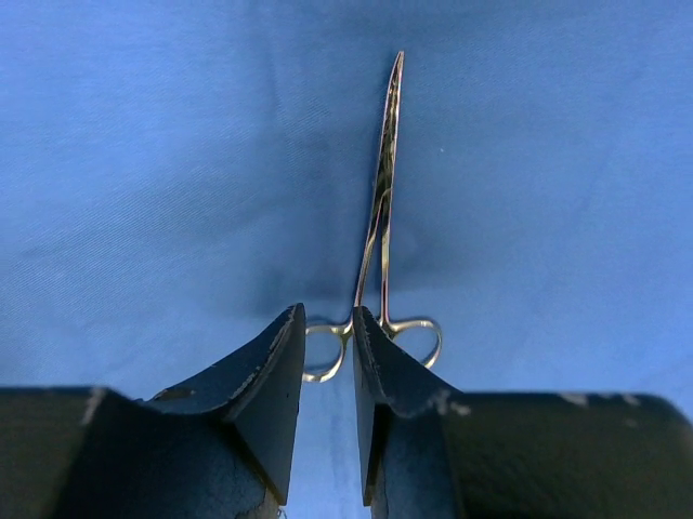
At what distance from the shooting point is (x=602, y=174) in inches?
5.89

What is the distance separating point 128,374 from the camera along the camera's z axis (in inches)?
6.78

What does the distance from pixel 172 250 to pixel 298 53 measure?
76 mm

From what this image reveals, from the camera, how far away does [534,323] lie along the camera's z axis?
18.4 centimetres

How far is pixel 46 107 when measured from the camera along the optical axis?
0.387 ft

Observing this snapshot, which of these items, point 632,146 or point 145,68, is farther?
point 632,146

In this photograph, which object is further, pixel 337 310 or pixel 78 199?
pixel 337 310

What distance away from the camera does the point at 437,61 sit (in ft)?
0.406

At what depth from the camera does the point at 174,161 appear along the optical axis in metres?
0.130

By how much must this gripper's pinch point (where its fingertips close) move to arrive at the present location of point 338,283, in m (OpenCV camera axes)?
(0.003, -0.010, 0.011)

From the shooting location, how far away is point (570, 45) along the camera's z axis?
4.95 inches

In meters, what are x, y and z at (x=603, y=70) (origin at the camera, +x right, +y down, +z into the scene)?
(0.081, -0.060, 0.131)

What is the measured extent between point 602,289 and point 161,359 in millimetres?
184

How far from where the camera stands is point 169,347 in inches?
6.59

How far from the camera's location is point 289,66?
0.393ft

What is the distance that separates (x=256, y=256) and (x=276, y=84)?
58mm

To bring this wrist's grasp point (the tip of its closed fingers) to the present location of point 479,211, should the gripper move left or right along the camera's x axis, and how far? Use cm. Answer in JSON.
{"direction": "right", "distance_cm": 5.3}

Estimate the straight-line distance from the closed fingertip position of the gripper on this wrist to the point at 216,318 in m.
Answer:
0.046

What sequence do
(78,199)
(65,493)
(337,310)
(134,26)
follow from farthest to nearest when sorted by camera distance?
(337,310), (78,199), (134,26), (65,493)

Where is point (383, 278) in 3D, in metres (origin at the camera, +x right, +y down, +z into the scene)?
(0.015, 0.005, 0.161)

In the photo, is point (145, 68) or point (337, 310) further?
point (337, 310)

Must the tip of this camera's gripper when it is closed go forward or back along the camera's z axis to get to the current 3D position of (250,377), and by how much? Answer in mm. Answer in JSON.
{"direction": "back", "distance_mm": 67}

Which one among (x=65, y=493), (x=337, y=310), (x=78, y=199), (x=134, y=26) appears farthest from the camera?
(x=337, y=310)

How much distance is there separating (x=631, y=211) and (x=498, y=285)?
0.056 meters

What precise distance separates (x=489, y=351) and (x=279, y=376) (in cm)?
12.5

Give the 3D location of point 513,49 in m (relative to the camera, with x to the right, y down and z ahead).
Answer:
(0.050, -0.064, 0.124)

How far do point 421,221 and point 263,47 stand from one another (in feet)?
0.247
